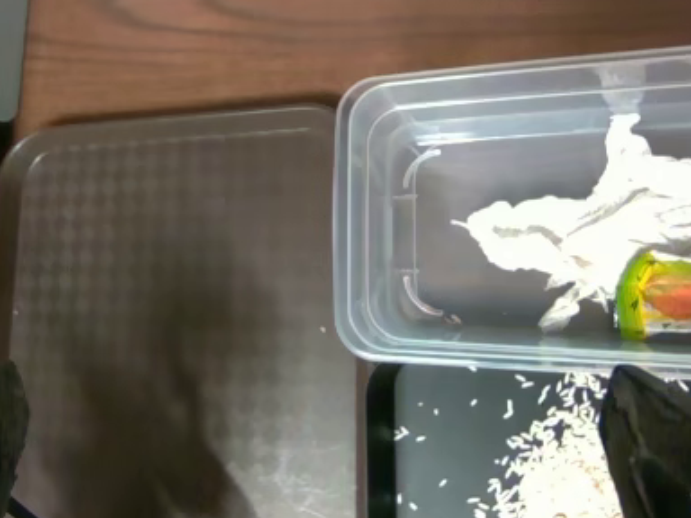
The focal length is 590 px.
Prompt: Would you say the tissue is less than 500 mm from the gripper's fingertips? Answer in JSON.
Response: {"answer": true}

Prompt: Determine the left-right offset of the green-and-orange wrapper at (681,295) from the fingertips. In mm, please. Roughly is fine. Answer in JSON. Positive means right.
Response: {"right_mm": 184}

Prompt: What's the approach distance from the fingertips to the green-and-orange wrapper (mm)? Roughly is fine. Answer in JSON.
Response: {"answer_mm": 171}

